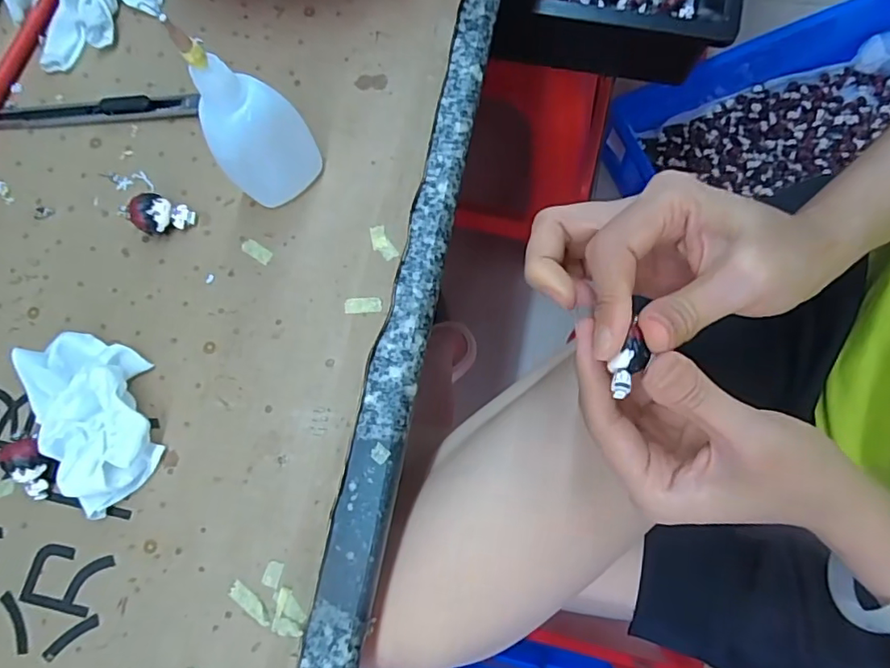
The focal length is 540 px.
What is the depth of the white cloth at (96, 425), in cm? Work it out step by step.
Opposite edges: (66, 332), (117, 504)
True size ≈ 8.6 cm
Size in pixels = √((117 - 66)² + (504 - 332)²) = 179 px
Depth = focal length × true size / size in pixels = 540 × 8.6 / 179 = 25.9 cm
